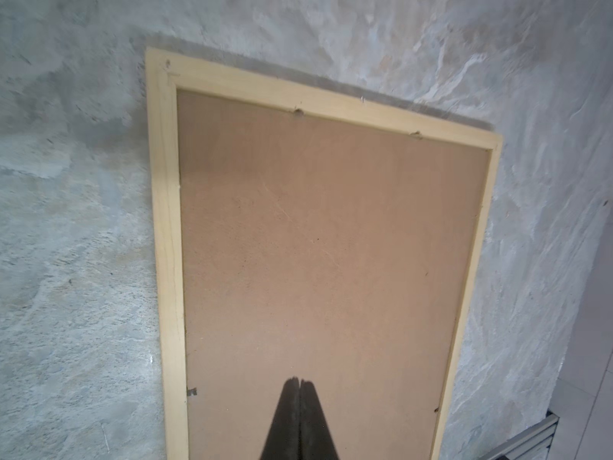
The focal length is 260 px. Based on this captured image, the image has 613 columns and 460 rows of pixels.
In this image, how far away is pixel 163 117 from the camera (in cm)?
15.3

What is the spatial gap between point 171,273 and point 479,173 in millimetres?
329

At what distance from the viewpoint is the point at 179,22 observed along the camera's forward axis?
15.1 cm

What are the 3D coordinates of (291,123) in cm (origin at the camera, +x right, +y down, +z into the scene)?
(-1.1, -7.0, 18.5)

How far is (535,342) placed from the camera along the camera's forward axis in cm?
48.3

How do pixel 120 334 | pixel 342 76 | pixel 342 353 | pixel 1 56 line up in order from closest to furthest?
1. pixel 1 56
2. pixel 120 334
3. pixel 342 76
4. pixel 342 353

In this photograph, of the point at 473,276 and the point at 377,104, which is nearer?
the point at 377,104

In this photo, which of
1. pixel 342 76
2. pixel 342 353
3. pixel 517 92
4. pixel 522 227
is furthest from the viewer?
pixel 522 227

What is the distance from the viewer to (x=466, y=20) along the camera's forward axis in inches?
10.19

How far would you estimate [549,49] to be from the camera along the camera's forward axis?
1.088 feet

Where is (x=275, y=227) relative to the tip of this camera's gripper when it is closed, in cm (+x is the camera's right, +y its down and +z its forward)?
(-1.9, -5.6, 10.3)

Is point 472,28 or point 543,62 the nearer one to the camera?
point 472,28

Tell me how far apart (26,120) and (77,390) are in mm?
152

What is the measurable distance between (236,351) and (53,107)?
0.183m

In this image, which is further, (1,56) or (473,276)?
(473,276)

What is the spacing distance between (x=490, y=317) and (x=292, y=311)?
1.108 ft

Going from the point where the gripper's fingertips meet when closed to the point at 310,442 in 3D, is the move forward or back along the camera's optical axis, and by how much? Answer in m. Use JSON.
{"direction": "back", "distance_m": 0.030}

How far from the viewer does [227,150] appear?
170 millimetres

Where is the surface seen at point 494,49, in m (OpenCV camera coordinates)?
(0.194, -0.173, 0.285)

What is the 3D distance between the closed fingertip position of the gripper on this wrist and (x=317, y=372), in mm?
168

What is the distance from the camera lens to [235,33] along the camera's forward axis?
16.5 cm

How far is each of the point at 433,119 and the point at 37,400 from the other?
358 mm

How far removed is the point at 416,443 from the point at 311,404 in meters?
0.389

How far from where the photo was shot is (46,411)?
0.483 feet

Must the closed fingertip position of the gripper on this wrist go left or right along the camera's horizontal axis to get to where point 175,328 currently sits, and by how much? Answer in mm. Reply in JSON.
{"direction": "left", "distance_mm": 88}

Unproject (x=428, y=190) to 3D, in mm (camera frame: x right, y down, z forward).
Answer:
(123, -37, 269)

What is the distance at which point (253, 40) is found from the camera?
0.171 m
